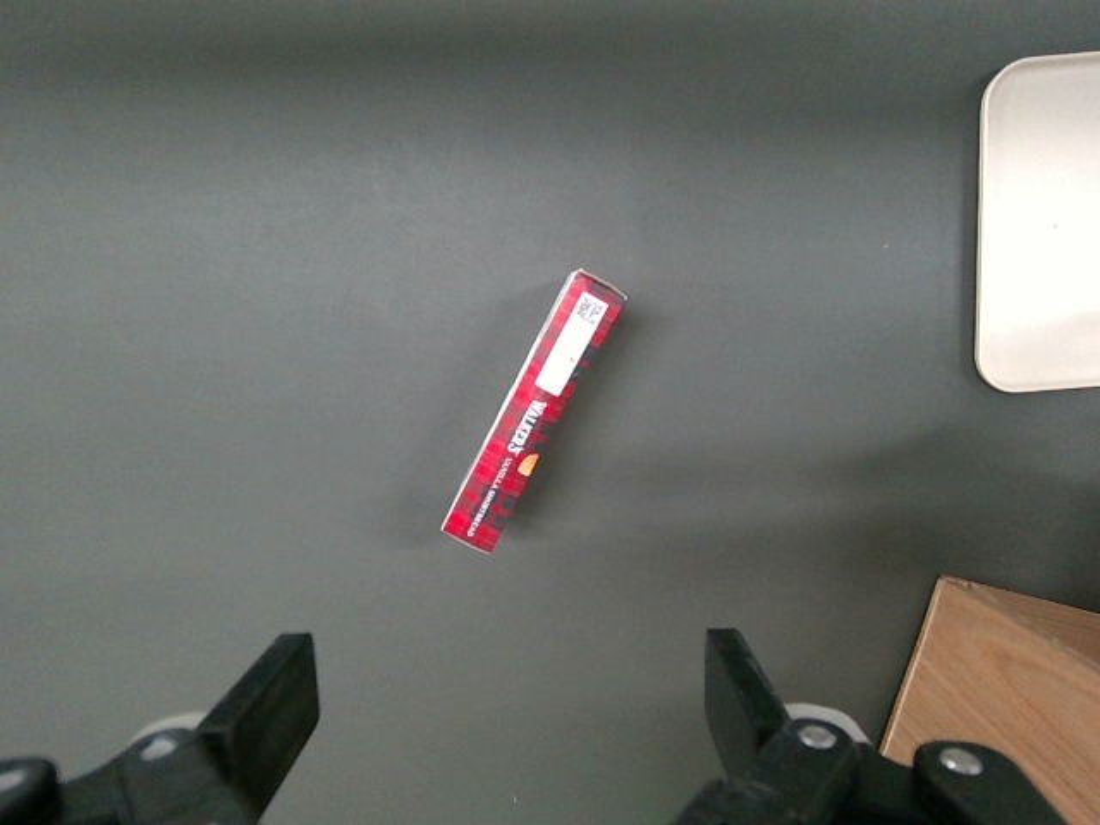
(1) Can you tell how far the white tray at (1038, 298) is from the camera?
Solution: ~21.5 inches
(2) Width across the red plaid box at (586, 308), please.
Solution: ~1.6 inches
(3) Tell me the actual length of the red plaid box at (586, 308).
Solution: ~8.5 inches
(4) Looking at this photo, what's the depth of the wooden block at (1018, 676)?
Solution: ~18.8 inches
